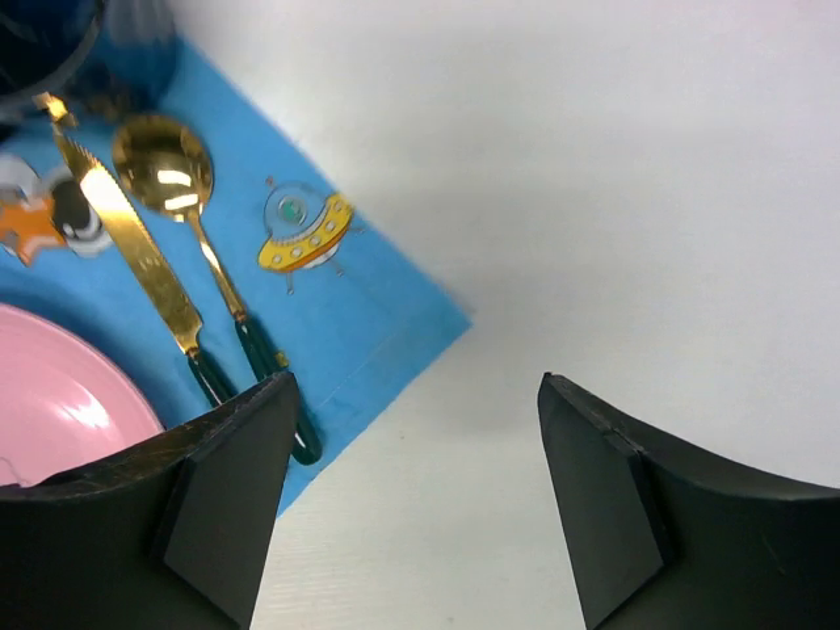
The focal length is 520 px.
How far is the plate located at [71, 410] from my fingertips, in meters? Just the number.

0.198

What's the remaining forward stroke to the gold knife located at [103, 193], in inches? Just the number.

4.4

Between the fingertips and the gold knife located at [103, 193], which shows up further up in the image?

the gold knife located at [103, 193]

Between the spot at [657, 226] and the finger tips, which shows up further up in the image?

the spot at [657, 226]

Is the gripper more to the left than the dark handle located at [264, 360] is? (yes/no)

no

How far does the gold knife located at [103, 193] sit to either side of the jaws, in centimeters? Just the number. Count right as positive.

-14.4

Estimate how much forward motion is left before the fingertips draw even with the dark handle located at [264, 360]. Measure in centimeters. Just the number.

7.1

